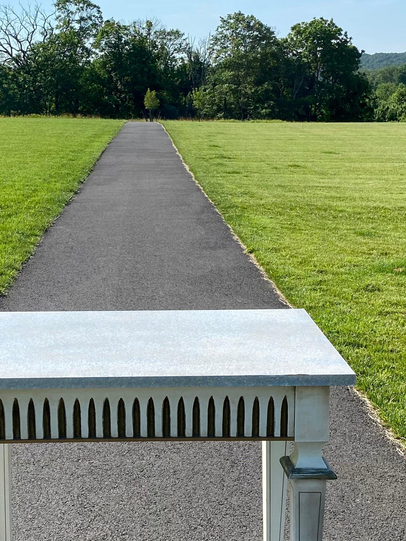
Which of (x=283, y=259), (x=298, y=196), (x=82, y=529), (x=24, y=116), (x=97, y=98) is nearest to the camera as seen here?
(x=82, y=529)

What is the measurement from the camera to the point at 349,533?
339 cm

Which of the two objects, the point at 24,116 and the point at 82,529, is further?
the point at 24,116

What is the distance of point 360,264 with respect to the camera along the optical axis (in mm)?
9564

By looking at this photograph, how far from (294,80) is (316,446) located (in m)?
78.5

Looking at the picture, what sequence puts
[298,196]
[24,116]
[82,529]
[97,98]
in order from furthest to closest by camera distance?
1. [97,98]
2. [24,116]
3. [298,196]
4. [82,529]

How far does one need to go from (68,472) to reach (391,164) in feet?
74.9

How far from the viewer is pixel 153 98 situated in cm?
6756

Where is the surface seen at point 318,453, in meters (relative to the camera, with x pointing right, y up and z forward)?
(0.32, -0.52, 2.11)

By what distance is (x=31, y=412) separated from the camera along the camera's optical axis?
199cm

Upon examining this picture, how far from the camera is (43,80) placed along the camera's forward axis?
236 feet

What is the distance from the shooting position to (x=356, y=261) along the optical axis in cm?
979

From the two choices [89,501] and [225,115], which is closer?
[89,501]

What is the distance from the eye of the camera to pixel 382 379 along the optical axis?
17.5ft

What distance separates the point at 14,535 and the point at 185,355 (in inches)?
65.3

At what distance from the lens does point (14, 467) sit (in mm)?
3918

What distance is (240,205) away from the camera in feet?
46.6

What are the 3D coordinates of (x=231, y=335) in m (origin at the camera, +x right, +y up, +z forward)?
(0.09, -0.21, 2.38)

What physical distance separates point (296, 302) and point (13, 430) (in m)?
5.57

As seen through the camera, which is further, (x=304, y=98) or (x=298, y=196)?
(x=304, y=98)

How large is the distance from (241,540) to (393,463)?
1.19 metres

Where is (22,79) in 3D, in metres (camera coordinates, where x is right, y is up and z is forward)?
(-17.69, 18.65, 72.43)

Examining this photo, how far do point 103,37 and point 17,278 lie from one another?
71165 millimetres
